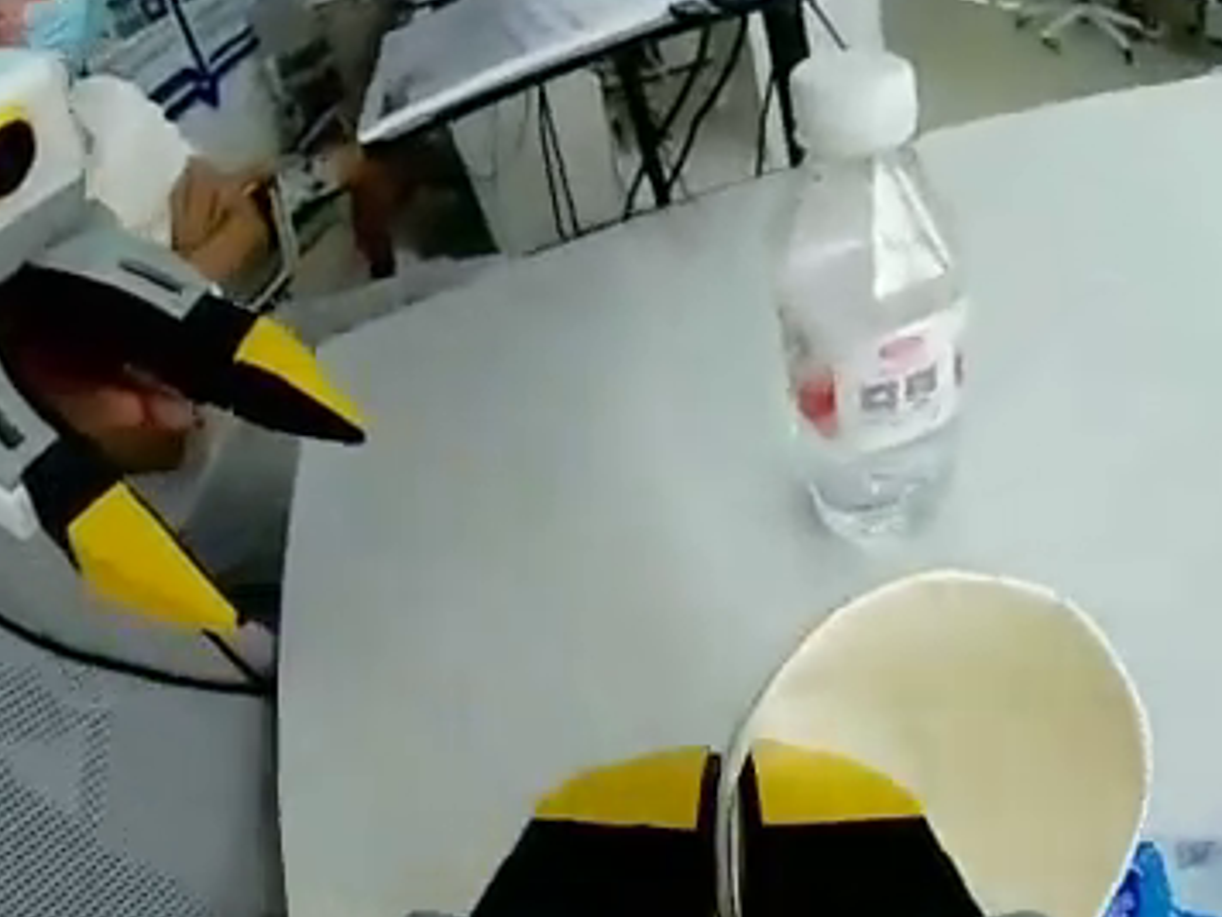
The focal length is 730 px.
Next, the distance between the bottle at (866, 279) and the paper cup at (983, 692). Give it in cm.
11.3
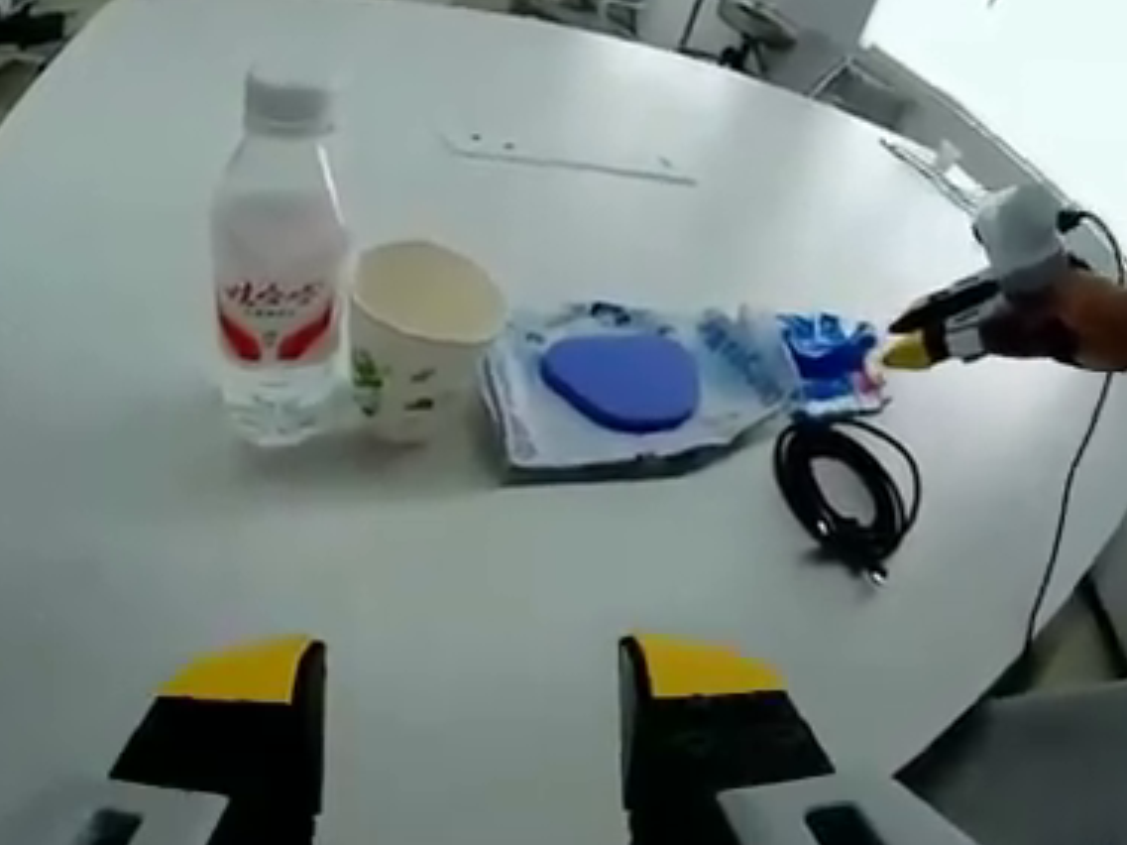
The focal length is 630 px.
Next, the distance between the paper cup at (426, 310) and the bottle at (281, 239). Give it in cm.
10.7
